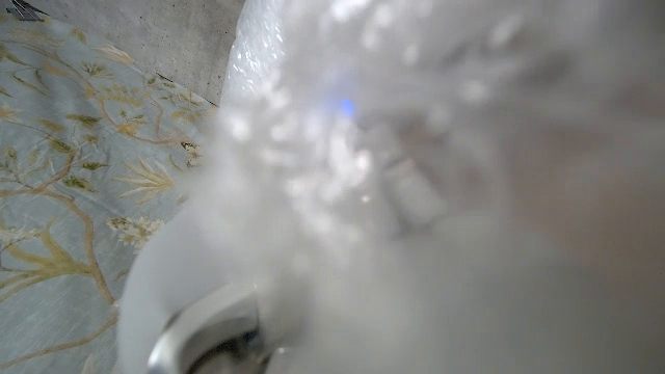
Question: Find the distance between the point at <189, 100> and the camera. Tell me briefly.
Answer: Its depth is about 68.9 cm.

Question: Distance of the point at <186, 43> from the lens? Tell me briefly.
Answer: Roughly 75.5 cm.

Question: What is the depth value of the point at <79, 160>? Tell me briefly.
Answer: That's 42.2 cm.

Question: Which object lies further away from the lens, the point at <74, 138> or the point at <60, 207>? Tell me briefly.
Answer: I'd go with the point at <74, 138>.

Question: What is the true 3D distance from the point at <79, 160> to the point at <163, 101>? Tell me briefly.
Answer: About 27.6 cm.

Question: Find the distance between the point at <163, 101> and the camera. Tell me briefly.
Answer: About 63.5 cm from the camera.

Question: distance camera the point at <52, 287>
Tell me briefly.
Answer: Around 30.2 cm.

